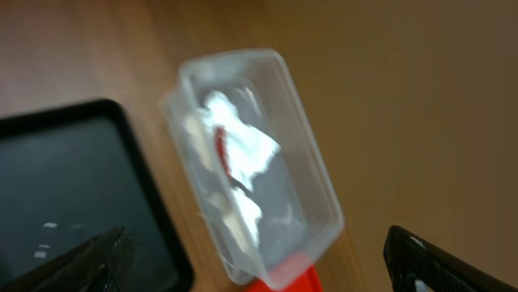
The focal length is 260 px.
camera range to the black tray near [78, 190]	12.5 in.
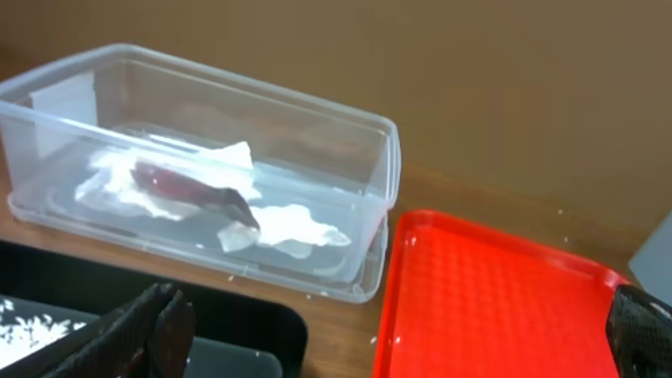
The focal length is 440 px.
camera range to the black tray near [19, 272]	11.3 in.
